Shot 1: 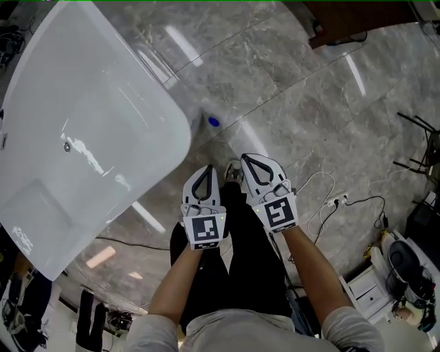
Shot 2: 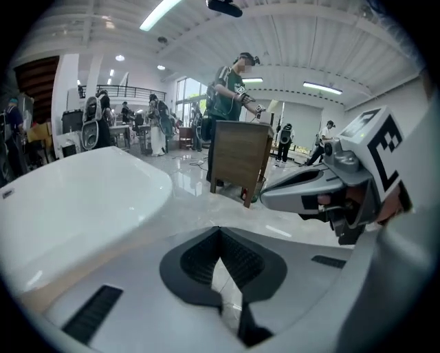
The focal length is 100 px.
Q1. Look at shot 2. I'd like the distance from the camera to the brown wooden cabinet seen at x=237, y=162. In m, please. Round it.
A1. 0.9m.

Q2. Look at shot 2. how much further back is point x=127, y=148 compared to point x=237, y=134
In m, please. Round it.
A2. 1.2m.

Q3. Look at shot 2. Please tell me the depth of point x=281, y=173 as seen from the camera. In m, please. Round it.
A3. 2.1m.

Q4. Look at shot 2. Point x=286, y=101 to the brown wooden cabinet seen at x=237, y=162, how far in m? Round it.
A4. 4.9m.

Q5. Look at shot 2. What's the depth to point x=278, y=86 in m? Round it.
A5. 3.1m.

